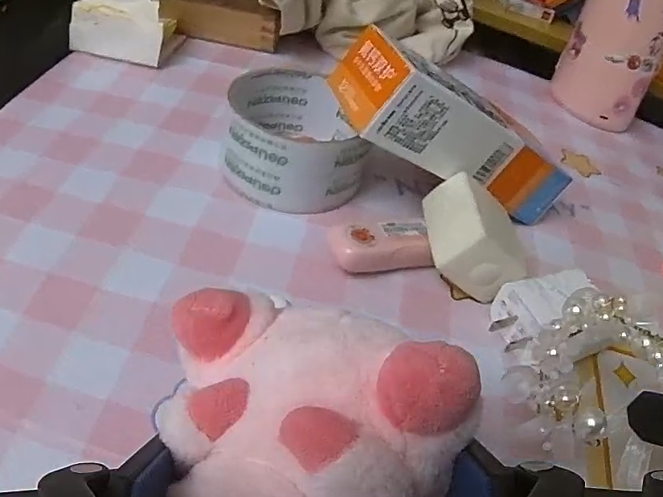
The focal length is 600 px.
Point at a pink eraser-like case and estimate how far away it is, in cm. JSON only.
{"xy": [378, 244], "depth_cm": 27.5}
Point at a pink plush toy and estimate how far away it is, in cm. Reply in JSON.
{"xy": [313, 423], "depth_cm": 11.8}
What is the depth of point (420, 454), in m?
0.118
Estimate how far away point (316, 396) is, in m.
0.123
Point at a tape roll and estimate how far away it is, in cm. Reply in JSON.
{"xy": [289, 140], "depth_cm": 27.9}
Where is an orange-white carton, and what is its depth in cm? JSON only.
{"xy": [441, 125], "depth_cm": 26.8}
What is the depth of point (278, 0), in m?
0.367
